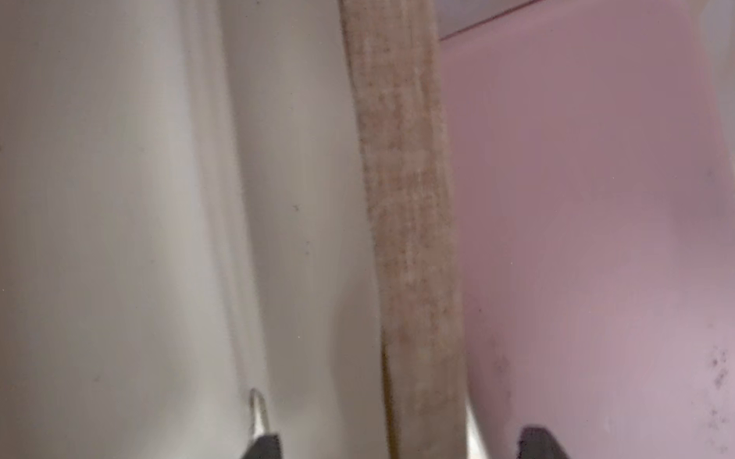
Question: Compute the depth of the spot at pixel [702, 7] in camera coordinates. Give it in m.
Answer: 0.13 m

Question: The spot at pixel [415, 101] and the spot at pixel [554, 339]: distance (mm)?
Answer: 65 mm

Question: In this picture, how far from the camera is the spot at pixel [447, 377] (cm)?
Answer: 8 cm

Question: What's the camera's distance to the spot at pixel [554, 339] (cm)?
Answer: 11 cm

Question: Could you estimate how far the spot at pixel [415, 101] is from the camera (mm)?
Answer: 70 mm

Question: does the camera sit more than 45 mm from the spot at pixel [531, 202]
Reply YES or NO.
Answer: YES

